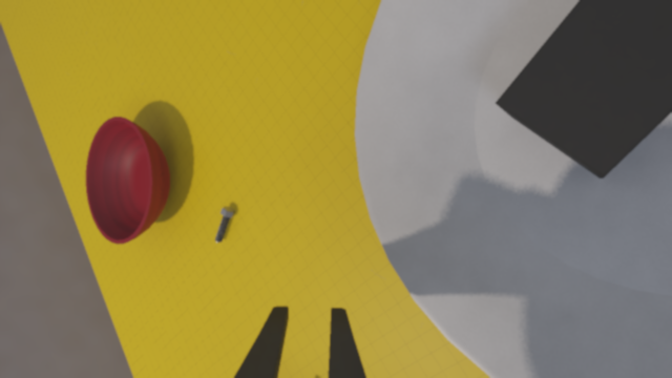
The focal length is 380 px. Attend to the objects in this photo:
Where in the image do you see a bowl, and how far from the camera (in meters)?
(125, 180), 0.309 meters

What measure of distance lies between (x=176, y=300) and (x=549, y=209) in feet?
0.84

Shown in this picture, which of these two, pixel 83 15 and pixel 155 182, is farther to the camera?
pixel 83 15

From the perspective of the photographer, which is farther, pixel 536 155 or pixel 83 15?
pixel 83 15

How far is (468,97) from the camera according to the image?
0.16 m

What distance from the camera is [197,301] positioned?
0.891 ft

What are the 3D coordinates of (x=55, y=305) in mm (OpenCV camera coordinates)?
(-468, 193, 632)

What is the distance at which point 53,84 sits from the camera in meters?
0.40

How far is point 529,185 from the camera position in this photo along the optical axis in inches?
5.90

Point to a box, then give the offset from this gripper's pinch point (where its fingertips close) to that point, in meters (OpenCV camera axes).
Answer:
[599, 81], offset (0.085, -0.079, -0.042)

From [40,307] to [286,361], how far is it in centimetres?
60.2

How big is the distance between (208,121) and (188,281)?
0.12 m

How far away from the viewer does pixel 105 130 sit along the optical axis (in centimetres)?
28.6

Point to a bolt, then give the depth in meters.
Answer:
(224, 222), 0.246 meters

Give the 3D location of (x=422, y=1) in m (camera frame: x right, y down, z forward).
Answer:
(0.036, -0.078, 0.158)

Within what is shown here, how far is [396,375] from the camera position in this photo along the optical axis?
18.7 cm

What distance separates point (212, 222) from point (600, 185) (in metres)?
0.22

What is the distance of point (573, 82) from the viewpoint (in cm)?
11.1

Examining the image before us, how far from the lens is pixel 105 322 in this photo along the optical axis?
666 millimetres

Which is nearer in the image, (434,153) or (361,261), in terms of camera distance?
(434,153)
